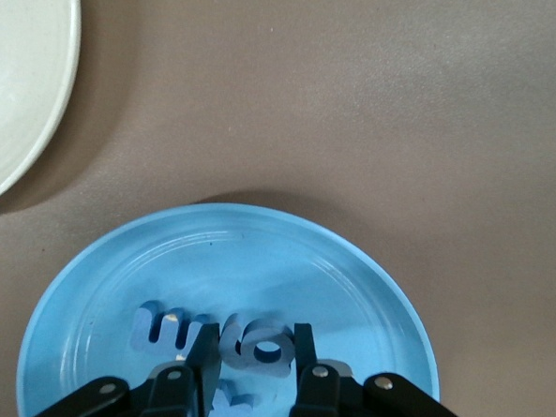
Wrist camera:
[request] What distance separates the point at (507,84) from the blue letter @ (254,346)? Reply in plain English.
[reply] 16.5 cm or so.
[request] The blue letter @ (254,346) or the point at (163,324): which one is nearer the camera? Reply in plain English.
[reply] It looks like the blue letter @ (254,346) is nearer.
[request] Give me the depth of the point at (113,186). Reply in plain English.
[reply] Approximately 18.0 cm.
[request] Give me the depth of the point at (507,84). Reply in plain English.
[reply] 16.8 cm or so.
